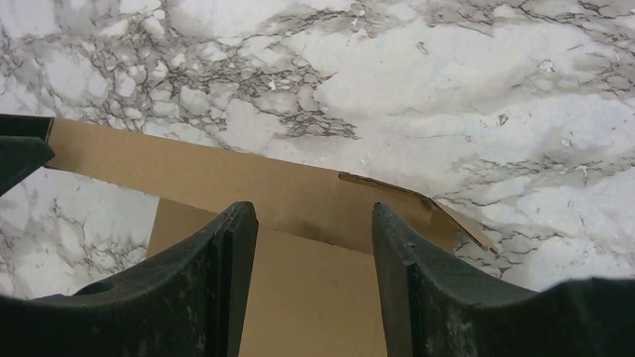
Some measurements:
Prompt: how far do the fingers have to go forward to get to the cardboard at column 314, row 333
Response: 13 mm

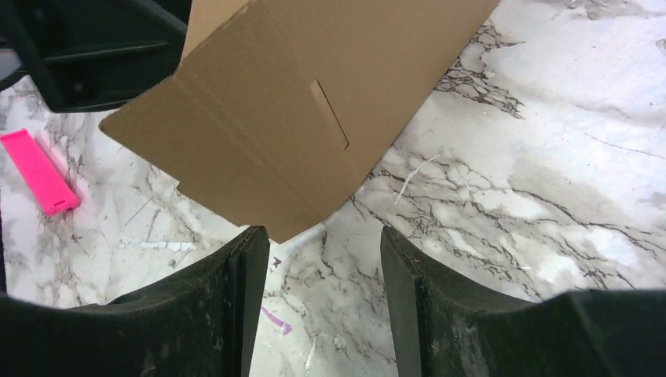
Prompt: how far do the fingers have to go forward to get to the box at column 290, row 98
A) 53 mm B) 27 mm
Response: B

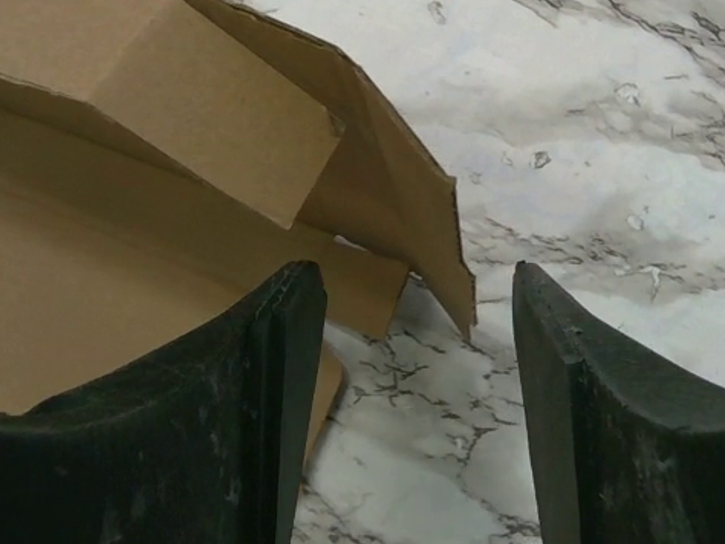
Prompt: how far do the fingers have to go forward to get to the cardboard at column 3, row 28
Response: 15 mm

